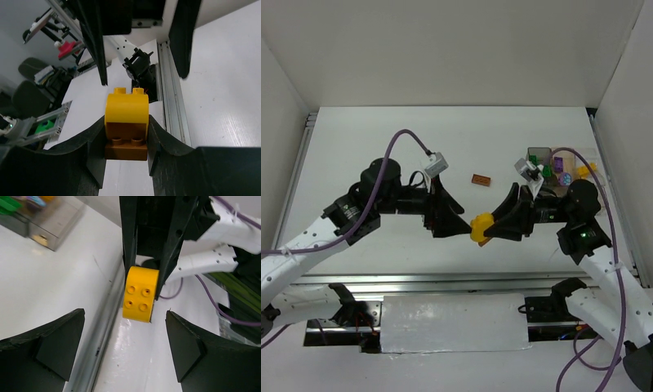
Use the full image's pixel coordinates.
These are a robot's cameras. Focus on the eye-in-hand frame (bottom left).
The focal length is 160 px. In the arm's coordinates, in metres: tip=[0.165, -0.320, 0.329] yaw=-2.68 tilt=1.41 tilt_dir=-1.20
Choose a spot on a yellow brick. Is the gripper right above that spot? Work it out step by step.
Yellow brick: at (141, 294)
Going straight down, the gripper lands at: (65, 356)
Gap right in the picture ≈ 0.020 m
Gap up in the picture ≈ 0.027 m
Picture right, in the arm's axes = (cos(yaw), sin(yaw)) = (cos(-2.68), sin(-2.68)) = (-0.895, -0.445)
Picture up, in the arm's axes = (-sin(yaw), cos(yaw)) = (0.445, -0.895)
Move = gap right * picture right + gap up * picture up = 0.020 * (-0.895, -0.445) + 0.027 * (0.445, -0.895) = (-0.006, -0.033) m
New position = tip + move = (0.165, -0.320) + (-0.006, -0.033) = (0.159, -0.353) m
Length of the move = sqrt((-0.006)^2 + (-0.033)^2) = 0.034 m
Lined up (within 0.02 m)? 0.034 >= 0.02, so no
